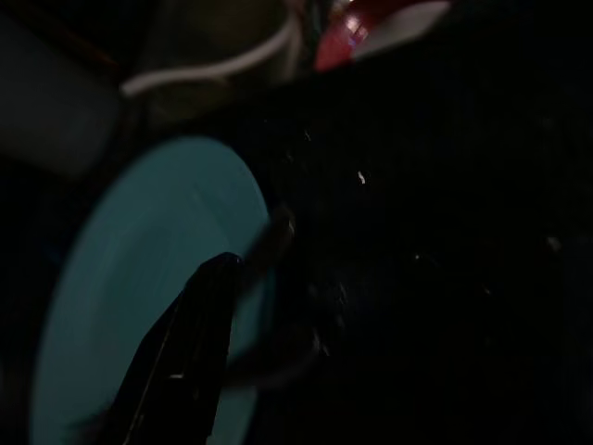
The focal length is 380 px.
quick q: the surface at <167, 267> farther from cam than the surface at <130, 198>?
=> Nope.
the depth at the surface at <50, 328>?
=> 273 millimetres.
Tell me how far into the scene the surface at <139, 65> sits, measured from the camera.
=> 458 millimetres.
